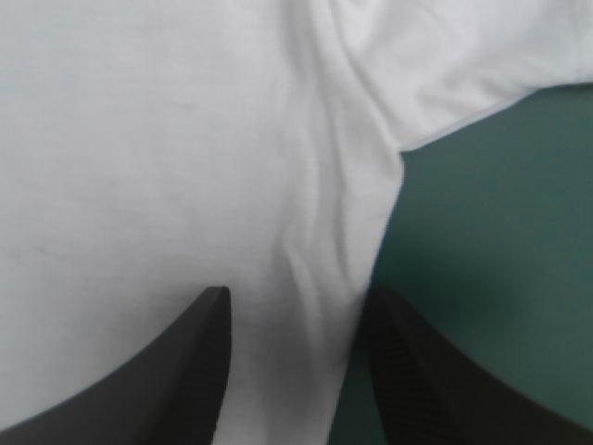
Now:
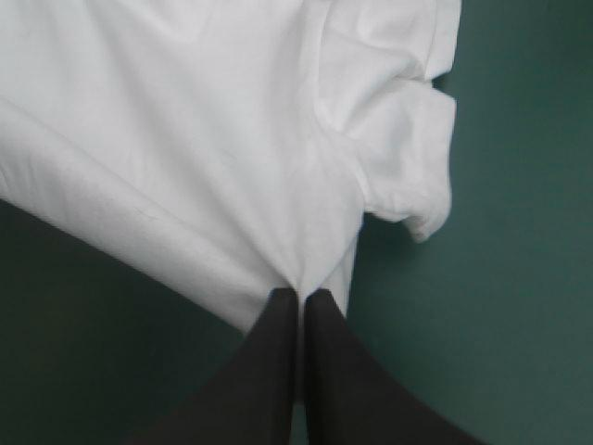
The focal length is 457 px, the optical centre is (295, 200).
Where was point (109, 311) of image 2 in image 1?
out of view
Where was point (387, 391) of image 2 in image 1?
on the gripper
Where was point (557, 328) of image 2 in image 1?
out of view
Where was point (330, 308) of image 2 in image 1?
on the gripper
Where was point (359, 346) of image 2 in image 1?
on the gripper
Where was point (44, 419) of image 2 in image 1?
out of view
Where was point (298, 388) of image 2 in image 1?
on the gripper
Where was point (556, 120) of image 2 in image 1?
out of view
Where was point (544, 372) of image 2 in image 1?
out of view
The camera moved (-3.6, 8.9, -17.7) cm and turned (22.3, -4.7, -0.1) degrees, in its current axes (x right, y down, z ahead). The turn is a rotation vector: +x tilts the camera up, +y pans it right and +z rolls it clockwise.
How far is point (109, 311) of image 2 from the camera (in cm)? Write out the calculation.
Same point in image 1: out of view, so can't triangulate
Depth ~ 27.9 cm
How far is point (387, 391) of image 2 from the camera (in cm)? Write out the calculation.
Same point in image 1: it moves with the camera, so can't triangulate
Depth ~ 7.4 cm
